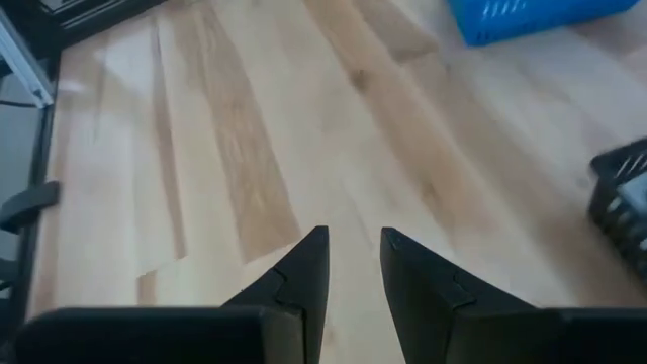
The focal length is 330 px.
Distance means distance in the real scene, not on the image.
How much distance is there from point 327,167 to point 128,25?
377 mm

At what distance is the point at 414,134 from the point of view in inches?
9.77

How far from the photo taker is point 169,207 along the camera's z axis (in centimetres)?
27.5

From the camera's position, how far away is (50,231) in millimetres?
297

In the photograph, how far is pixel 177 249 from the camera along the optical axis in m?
0.25

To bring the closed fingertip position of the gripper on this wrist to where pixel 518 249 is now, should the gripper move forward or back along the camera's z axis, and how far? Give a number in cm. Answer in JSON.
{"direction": "forward", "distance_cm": 8.5}

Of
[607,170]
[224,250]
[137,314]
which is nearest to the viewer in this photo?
[137,314]

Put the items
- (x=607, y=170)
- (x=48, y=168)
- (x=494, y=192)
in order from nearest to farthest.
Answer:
1. (x=607, y=170)
2. (x=494, y=192)
3. (x=48, y=168)

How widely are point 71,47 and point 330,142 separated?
16.95 inches

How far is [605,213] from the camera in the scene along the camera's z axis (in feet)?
0.57

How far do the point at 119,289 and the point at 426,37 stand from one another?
0.33 m

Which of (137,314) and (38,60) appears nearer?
(137,314)

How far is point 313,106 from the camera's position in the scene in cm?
28.6

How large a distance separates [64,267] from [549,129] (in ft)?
1.29

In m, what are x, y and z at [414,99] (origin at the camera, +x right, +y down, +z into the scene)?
(0.071, -0.068, 0.263)

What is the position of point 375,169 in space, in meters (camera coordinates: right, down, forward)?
(0.036, -0.011, 0.243)

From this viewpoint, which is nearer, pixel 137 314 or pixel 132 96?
pixel 137 314

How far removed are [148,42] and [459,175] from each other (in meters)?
0.40

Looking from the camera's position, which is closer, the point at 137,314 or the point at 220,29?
the point at 137,314

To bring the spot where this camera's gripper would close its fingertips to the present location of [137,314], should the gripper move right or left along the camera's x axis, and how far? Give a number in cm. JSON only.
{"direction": "left", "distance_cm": 3.1}

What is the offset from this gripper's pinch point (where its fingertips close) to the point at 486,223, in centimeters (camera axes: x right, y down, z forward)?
(9.0, 0.6, 9.6)

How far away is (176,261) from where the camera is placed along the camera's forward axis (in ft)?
0.82

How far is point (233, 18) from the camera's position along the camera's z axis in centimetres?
38.0

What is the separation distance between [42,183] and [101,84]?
0.436 feet

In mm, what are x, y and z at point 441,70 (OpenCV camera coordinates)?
(95, -95, 270)

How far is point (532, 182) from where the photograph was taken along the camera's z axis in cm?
21.0

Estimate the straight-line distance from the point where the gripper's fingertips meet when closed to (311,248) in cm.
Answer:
2.7
